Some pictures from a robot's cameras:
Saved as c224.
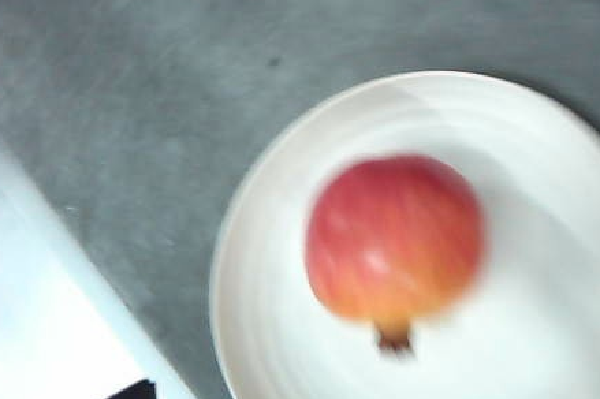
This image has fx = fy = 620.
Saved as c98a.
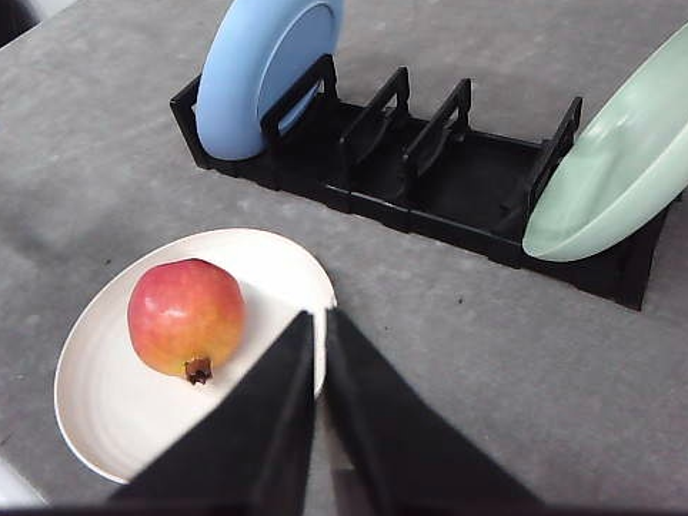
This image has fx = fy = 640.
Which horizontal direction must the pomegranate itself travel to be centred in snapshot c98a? right
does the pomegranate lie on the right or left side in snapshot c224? right
